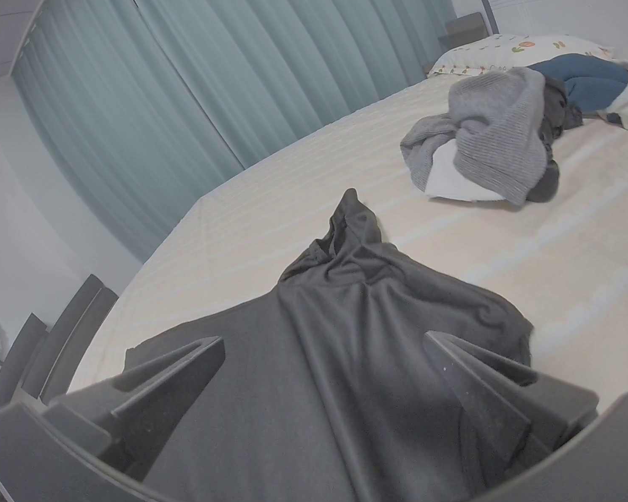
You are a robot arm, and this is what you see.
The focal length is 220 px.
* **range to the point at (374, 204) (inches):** 12
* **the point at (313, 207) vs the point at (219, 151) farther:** point at (219, 151)
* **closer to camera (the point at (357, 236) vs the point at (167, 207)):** point at (357, 236)
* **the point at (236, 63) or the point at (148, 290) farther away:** point at (236, 63)
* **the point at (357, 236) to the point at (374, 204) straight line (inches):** 4
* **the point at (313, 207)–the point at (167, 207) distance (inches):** 72
